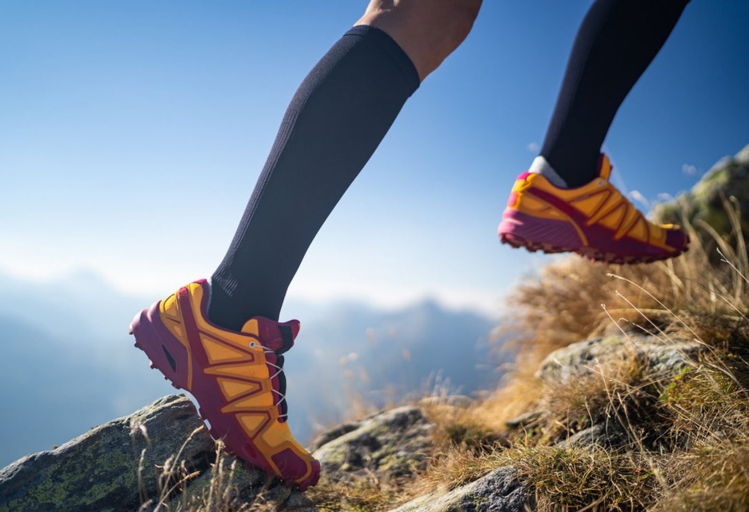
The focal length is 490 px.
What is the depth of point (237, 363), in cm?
54.3
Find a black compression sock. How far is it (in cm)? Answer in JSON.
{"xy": [312, 169], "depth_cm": 50.2}
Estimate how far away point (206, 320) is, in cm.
55.0
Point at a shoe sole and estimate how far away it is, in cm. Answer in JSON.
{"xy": [178, 376], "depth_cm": 55.1}
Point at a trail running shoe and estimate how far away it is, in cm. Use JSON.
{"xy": [230, 378], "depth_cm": 54.5}
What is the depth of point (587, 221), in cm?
70.7
